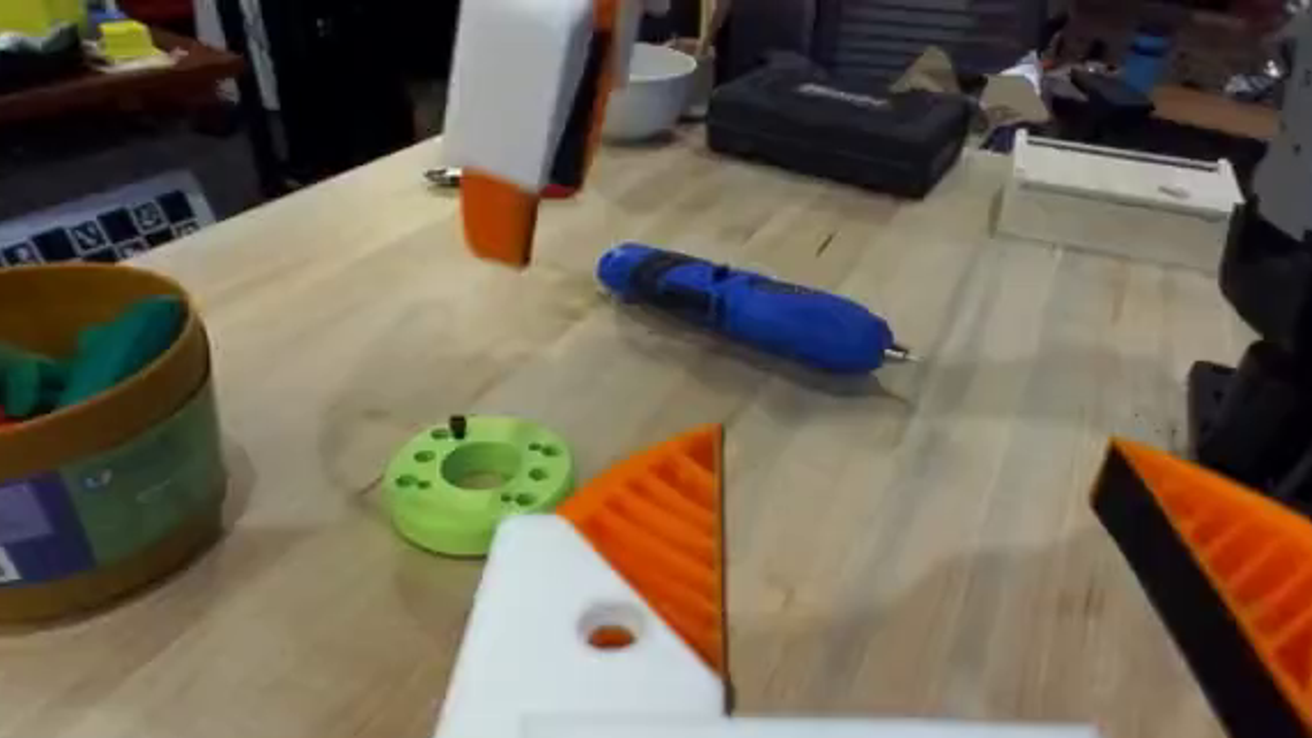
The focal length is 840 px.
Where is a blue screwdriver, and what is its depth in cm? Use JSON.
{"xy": [800, 323], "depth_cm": 50.8}
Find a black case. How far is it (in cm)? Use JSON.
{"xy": [851, 134], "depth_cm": 76.8}
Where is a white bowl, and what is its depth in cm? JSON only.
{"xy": [646, 104], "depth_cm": 81.4}
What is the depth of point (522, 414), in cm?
47.2
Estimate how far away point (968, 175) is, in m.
0.844
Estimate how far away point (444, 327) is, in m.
0.543
